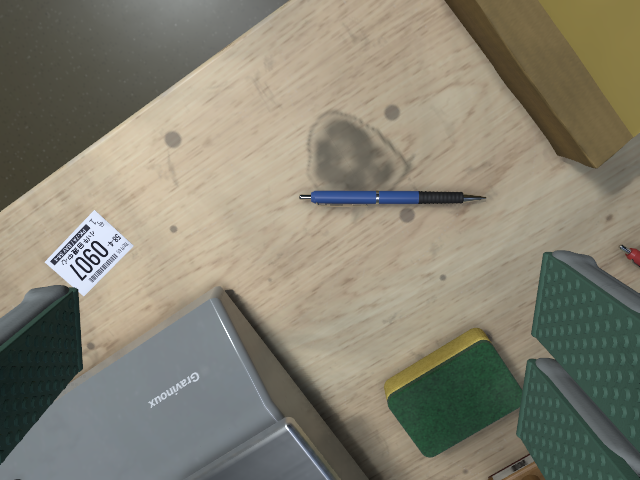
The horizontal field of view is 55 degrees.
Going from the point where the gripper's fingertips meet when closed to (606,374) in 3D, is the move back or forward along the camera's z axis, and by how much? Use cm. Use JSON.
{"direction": "back", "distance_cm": 3.4}

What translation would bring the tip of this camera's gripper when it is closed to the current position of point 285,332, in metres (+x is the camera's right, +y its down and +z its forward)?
(-0.024, 0.043, 0.323)

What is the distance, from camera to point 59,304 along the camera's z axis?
166 mm

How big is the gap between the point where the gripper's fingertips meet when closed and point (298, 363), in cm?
33.8

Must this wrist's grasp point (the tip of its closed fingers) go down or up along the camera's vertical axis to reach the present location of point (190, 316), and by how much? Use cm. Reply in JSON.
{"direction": "down", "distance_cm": 2.4}

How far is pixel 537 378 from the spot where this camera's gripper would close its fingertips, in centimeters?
6.8

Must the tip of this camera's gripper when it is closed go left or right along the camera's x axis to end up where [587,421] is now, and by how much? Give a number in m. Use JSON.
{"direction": "right", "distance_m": 0.070}

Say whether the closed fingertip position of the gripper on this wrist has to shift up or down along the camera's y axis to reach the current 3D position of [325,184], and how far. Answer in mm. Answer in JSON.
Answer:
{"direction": "up", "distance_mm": 74}

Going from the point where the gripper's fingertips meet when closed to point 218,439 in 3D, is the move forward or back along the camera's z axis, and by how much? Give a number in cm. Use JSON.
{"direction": "forward", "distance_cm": 25.2}

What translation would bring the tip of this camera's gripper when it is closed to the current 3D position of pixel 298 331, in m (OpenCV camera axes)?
(-0.014, 0.042, 0.323)

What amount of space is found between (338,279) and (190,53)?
96.6cm

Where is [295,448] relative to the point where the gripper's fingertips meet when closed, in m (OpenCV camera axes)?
(-0.012, 0.106, 0.232)

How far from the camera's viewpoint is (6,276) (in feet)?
1.58

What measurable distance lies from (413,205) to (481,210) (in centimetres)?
5.3

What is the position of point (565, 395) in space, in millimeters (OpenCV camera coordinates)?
(66, 42, 164)

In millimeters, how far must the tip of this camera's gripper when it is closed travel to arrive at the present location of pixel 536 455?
73

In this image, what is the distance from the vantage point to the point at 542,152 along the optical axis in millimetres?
459

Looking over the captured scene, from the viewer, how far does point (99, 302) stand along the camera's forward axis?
0.49 m

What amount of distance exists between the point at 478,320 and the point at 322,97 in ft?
0.71

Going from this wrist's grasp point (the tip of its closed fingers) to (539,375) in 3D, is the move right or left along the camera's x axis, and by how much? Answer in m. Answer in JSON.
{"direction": "right", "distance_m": 0.067}
